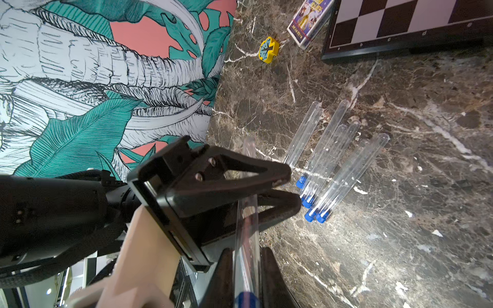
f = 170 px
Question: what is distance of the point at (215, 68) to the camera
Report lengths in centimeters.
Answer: 64.7

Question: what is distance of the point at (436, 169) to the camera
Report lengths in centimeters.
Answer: 20.0

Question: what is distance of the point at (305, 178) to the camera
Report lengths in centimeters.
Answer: 33.2

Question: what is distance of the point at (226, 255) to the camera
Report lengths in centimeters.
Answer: 8.3

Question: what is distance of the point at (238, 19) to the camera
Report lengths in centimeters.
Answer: 53.7

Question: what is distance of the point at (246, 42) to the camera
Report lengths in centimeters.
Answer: 49.9

